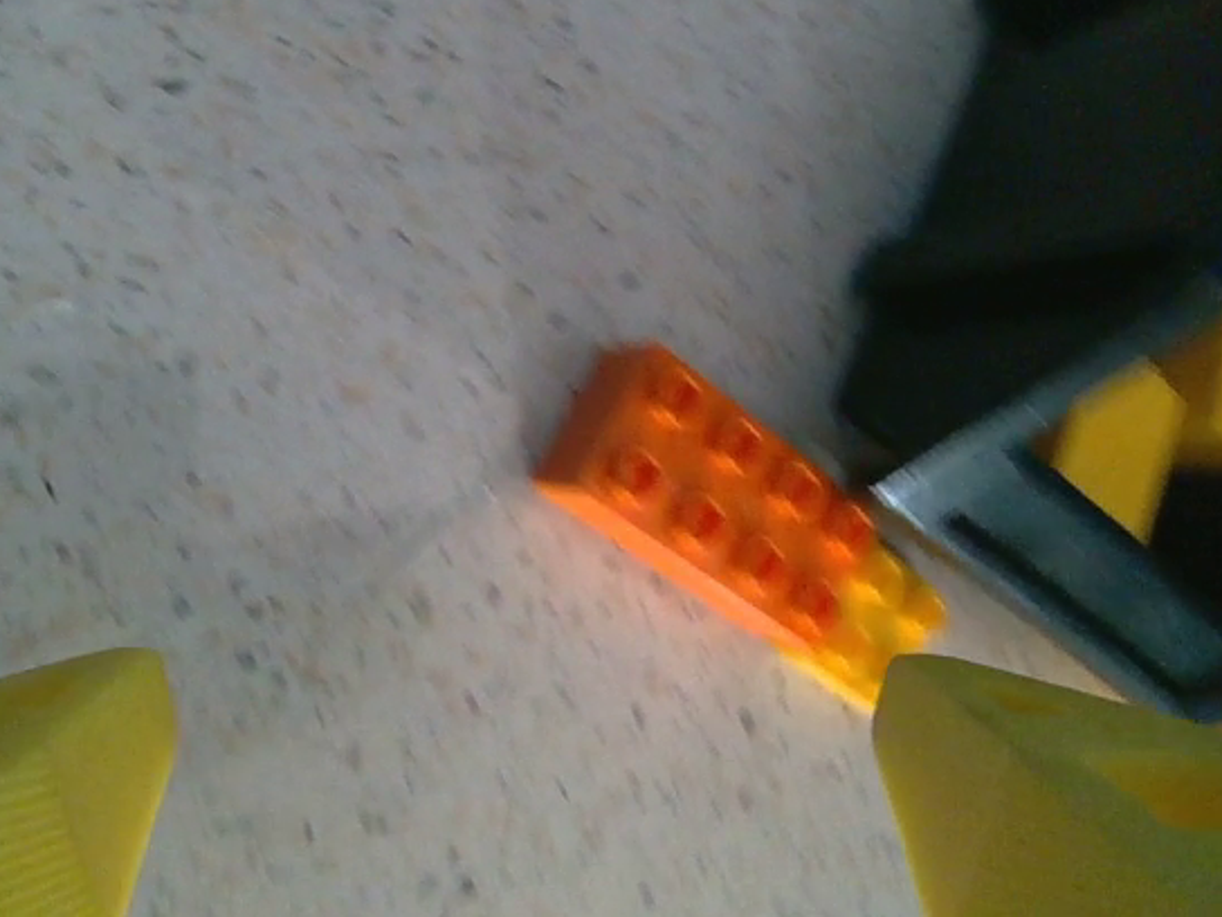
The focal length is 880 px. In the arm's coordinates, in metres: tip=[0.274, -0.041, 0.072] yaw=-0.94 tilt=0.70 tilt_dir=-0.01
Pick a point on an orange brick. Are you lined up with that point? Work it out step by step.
Orange brick: at (699, 502)
Going straight down, the gripper lands at: (353, 598)
Error right in the picture ≈ 0.058 m
Error up in the picture ≈ 0.016 m
Picture right, in the arm's axes = (cos(yaw), sin(yaw)) = (cos(-0.94), sin(-0.94)) = (0.590, -0.808)
Picture up, in the arm's axes = (-sin(yaw), cos(yaw)) = (0.808, 0.590)
Move = error right × picture right + error up × picture up = 0.058 × (0.590, -0.808) + 0.016 × (0.808, 0.590) = (0.047, -0.037) m
Target = tip + move = (0.274, -0.041) + (0.047, -0.037) = (0.321, -0.078) m
Distance to move = √(0.047² + (-0.037)²) = 0.060 m
Lined up (within 0.02 m)? 0.060 ≥ 0.02, so no
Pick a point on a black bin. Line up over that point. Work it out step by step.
Black bin: at (1095, 176)
Going straight down, the gripper lands at: (353, 598)
Error right in the picture ≈ 0.129 m
Error up in the picture ≈ 0.078 m
Picture right, in the arm's axes = (cos(yaw), sin(yaw)) = (cos(-0.94), sin(-0.94)) = (0.590, -0.808)
Picture up, in the arm's axes = (-sin(yaw), cos(yaw)) = (0.808, 0.590)
Move = error right × picture right + error up × picture up = 0.129 × (0.590, -0.808) + 0.078 × (0.808, 0.590) = (0.139, -0.058) m
Target = tip + move = (0.274, -0.041) + (0.139, -0.058) = (0.413, -0.099) m
Distance to move = √(0.139² + (-0.058)²) = 0.151 m
Already lined up (within 0.02 m)? 0.151 ≥ 0.02, so no
